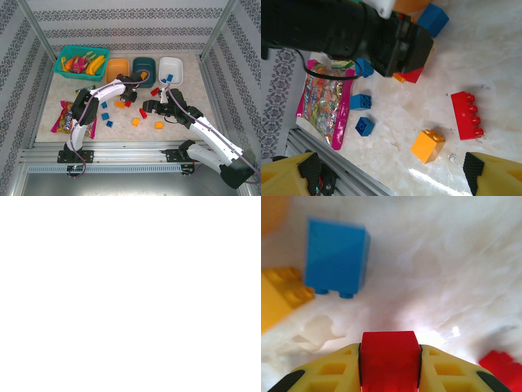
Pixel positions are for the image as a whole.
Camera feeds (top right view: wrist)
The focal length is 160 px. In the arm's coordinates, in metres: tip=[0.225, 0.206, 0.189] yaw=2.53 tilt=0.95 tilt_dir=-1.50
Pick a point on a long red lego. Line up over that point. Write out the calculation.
Long red lego: at (466, 115)
Where the gripper would land: (475, 146)
Error right in the image ≈ 0.001 m
Error up in the image ≈ 0.041 m
Image right, in the arm's axes = (cos(yaw), sin(yaw)) = (cos(2.53), sin(2.53)) = (-0.819, 0.574)
Image up, in the arm's axes = (-sin(yaw), cos(yaw)) = (-0.574, -0.819)
Move = error right × image right + error up × image up = 0.001 × (-0.819, 0.574) + 0.041 × (-0.574, -0.819) = (-0.024, -0.033) m
Goal = tip + move = (0.225, 0.206) + (-0.024, -0.033) = (0.201, 0.173) m
Distance to move = √((-0.024)² + (-0.033)²) = 0.041 m
Lined up to begin with (within 0.02 m)? 0.041 ≥ 0.02, so no
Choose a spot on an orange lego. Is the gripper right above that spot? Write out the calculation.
Orange lego: at (427, 146)
Where the gripper would land: (475, 146)
Error right in the image ≈ -0.059 m
Error up in the image ≈ 0.000 m
Image right, in the arm's axes = (cos(yaw), sin(yaw)) = (cos(2.53), sin(2.53)) = (-0.819, 0.574)
Image up, in the arm's axes = (-sin(yaw), cos(yaw)) = (-0.574, -0.819)
Move = error right × image right + error up × image up = -0.059 × (-0.819, 0.574) + 0.000 × (-0.574, -0.819) = (0.048, -0.034) m
Goal = tip + move = (0.225, 0.206) + (0.048, -0.034) = (0.273, 0.172) m
Distance to move = √(0.048² + (-0.034)²) = 0.059 m
Lined up (within 0.02 m)? 0.059 ≥ 0.02, so no
